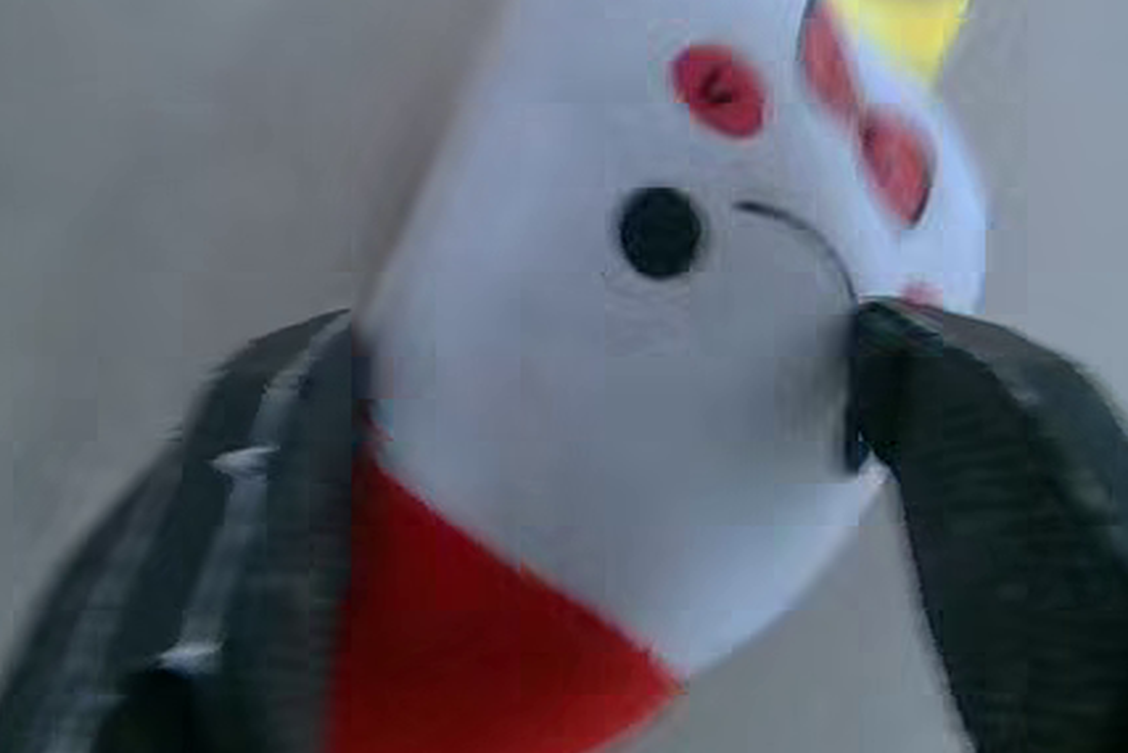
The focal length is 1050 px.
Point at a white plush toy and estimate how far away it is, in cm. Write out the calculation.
Location: (706, 151)
Edges: (388, 267), (870, 495)
Apparent size = √((870 − 388)² + (495 − 267)²) = 533 px
True size ≈ 5.4 cm
Distance = focal length × true size ÷ apparent size = 1050 × 5.4 ÷ 533 = 10.6 cm
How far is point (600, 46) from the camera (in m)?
0.107
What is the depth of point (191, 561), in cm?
6.5
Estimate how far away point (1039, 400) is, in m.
0.074
